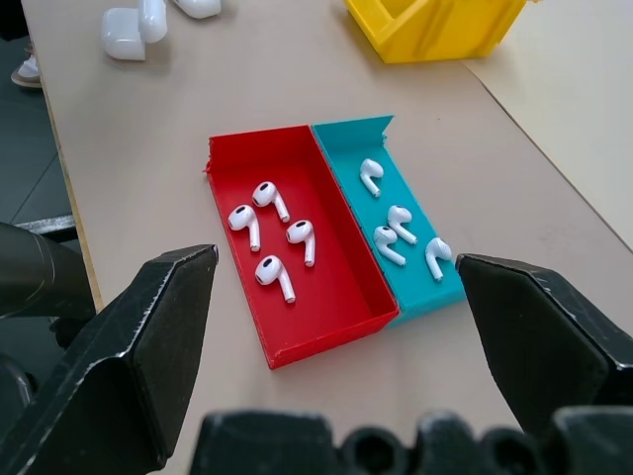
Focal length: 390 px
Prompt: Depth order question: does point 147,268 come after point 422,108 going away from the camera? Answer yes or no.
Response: no

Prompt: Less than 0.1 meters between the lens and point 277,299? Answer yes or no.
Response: no

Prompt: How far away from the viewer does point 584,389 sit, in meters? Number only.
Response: 0.062

